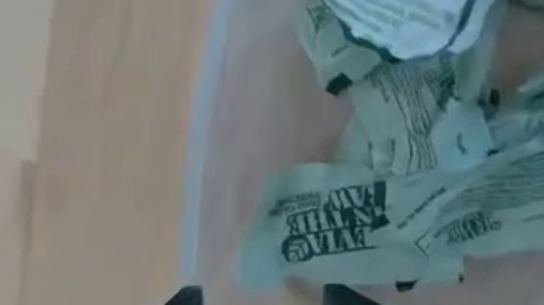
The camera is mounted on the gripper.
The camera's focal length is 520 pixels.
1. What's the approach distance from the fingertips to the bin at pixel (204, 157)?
5.3 cm
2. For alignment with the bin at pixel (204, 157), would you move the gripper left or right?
Left
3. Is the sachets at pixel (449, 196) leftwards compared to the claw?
No
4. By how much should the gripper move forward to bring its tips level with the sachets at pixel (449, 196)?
2.0 cm
